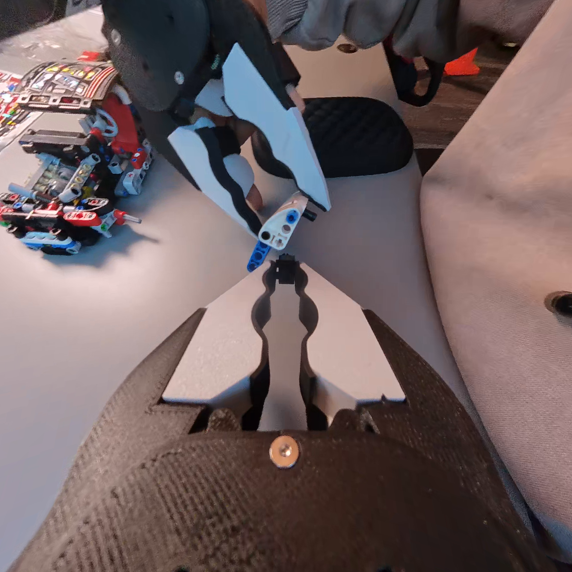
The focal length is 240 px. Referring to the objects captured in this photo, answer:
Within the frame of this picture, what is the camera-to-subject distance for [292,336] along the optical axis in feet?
0.599

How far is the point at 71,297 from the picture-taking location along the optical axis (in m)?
0.189

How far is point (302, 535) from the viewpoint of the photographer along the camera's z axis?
0.040 meters

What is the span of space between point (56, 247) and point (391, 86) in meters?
0.463

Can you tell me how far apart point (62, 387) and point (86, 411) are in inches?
0.96

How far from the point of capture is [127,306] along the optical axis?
0.615 feet

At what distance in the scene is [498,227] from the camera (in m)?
0.161

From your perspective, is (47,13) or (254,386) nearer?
(254,386)

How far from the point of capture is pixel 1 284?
19.0cm

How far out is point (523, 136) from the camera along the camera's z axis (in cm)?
15.4

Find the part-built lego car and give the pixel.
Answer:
[70, 160]

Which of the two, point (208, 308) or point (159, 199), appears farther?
point (159, 199)

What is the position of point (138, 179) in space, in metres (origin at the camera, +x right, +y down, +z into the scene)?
(-0.145, -0.105, 0.238)

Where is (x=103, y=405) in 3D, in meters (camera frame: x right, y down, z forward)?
(-0.118, 0.077, 0.156)

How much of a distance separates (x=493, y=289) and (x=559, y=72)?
129mm

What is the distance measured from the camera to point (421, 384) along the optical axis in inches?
2.68

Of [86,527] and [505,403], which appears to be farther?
[505,403]

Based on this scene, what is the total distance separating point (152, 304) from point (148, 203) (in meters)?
0.110
